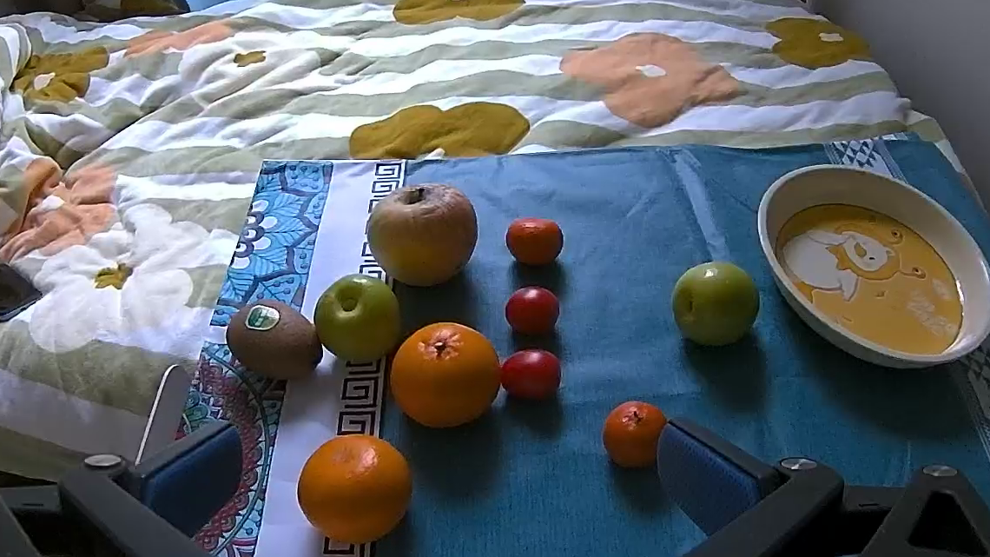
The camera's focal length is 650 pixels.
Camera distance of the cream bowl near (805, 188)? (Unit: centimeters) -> 45.2 cm from the camera.
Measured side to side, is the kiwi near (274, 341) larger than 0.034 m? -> yes
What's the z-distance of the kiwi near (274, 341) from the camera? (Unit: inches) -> Maybe 15.0 in.
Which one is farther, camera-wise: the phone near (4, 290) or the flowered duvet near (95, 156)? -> The flowered duvet, it's more distant.
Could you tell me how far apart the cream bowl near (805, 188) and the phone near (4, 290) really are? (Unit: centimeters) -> Straight line: 96.1 cm.
